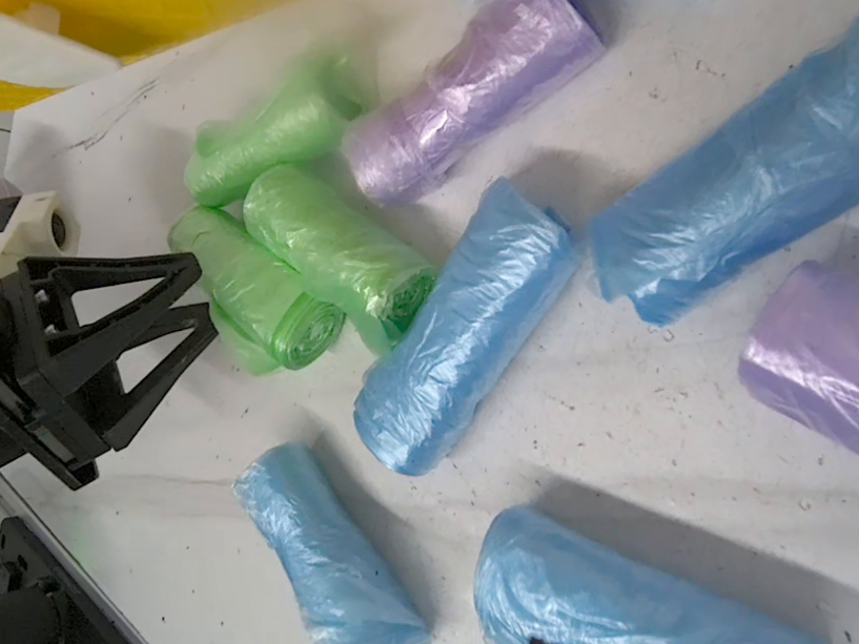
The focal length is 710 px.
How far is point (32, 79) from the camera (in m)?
0.19
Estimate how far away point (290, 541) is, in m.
0.31
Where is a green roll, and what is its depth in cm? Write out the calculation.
Pixel: (363, 271)
Edge pixels: (305, 284), (367, 216)
Size in the image = sqrt((367 - 305)^2 + (284 - 216)^2) = 92 px
Physical size ≈ 3.9 cm
Depth = focal length * physical size / size in the image = 710 * 3.9 / 92 = 30.1 cm
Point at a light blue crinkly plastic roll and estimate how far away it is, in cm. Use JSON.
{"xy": [363, 621], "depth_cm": 27.4}
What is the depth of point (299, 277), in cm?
32.4
